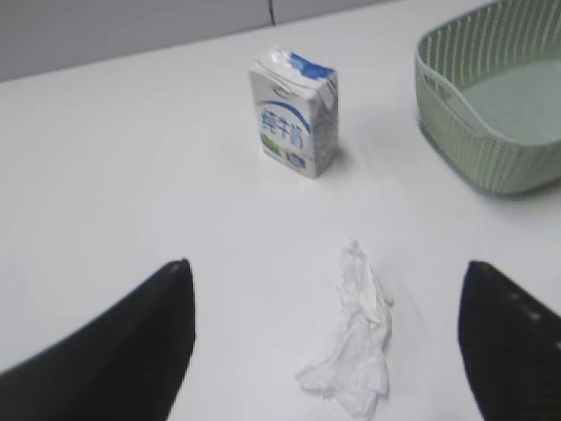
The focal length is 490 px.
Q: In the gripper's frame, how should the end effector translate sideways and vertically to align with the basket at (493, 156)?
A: Shift 4.6 inches right and 1.5 inches down.
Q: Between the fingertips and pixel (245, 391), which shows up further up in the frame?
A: In the frame, the fingertips appear further up.
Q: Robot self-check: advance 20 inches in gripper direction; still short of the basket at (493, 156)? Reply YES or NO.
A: NO
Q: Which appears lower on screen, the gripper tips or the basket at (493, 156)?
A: In the image, the gripper tips appear lower than the basket at (493, 156).
